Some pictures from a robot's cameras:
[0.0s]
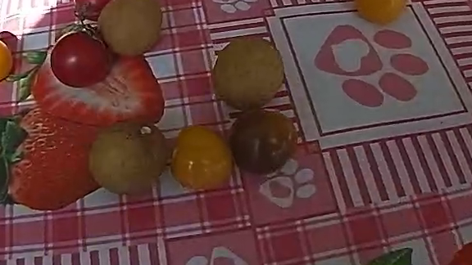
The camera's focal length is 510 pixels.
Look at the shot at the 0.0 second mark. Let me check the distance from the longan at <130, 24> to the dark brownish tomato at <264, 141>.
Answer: It comes to 71 mm.
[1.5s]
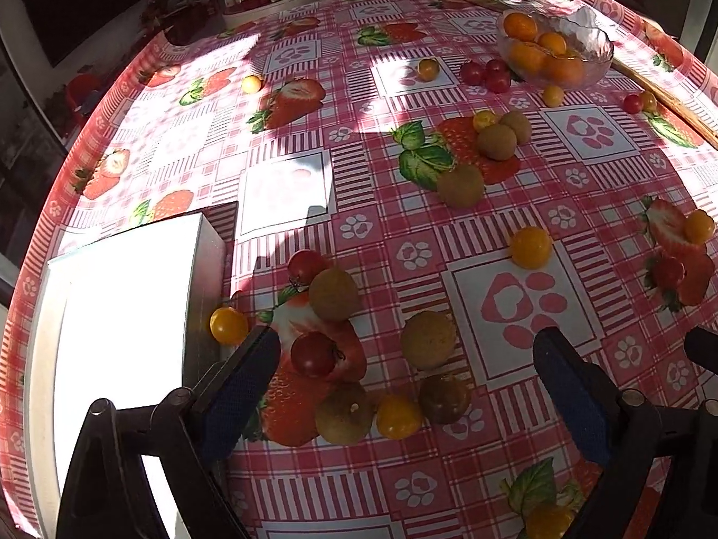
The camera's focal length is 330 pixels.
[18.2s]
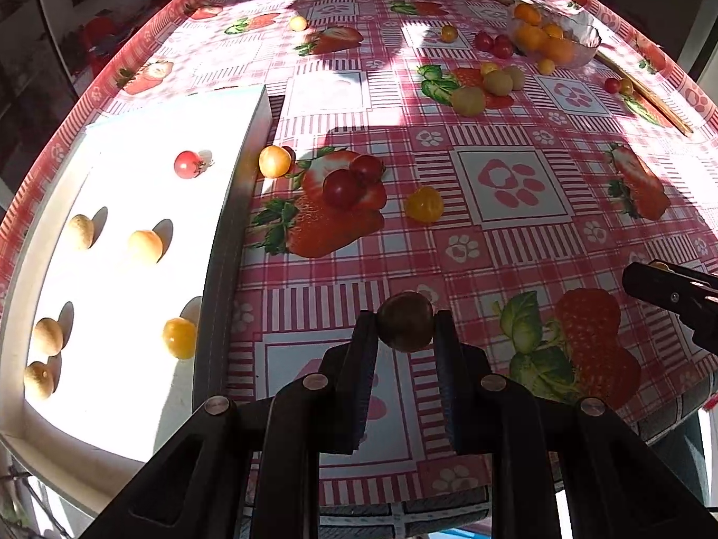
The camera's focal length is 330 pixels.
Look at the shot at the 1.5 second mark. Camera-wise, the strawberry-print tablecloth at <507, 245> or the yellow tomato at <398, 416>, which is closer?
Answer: Should be the yellow tomato.
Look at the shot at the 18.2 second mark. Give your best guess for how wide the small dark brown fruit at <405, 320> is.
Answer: About 19 mm across.
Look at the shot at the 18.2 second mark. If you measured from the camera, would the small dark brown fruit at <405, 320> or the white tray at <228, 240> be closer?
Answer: That would be the small dark brown fruit.
